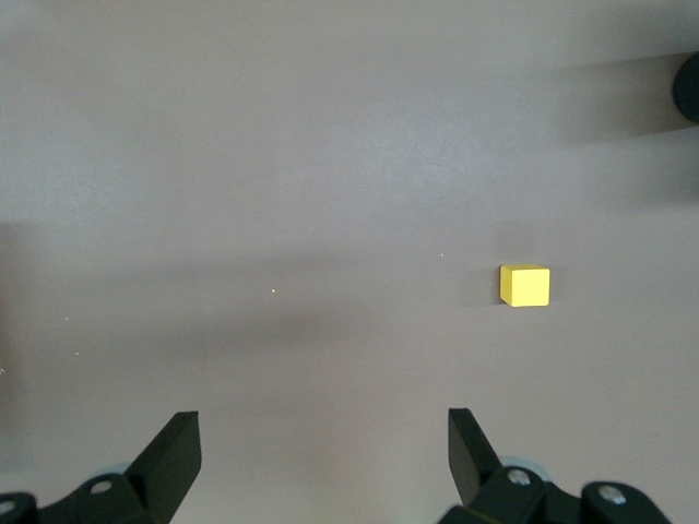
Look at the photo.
<question>Estimate the yellow block's real width, not how big it looks in the image.</question>
<answer>The real-world width of the yellow block is close to 6.2 cm.</answer>
<question>Estimate depth: the yellow block.</question>
<answer>The depth at the yellow block is 55.5 cm.</answer>
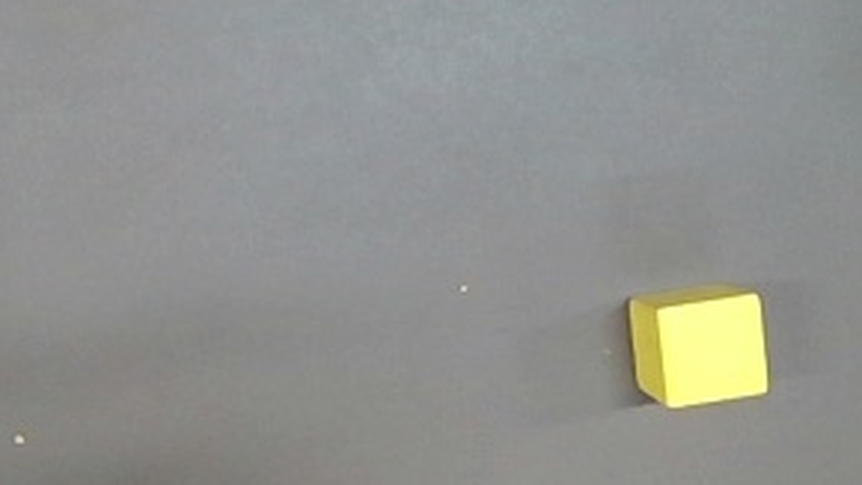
<question>Estimate depth: the yellow block at 694,337.</question>
<answer>The depth at the yellow block at 694,337 is 55.0 cm.</answer>
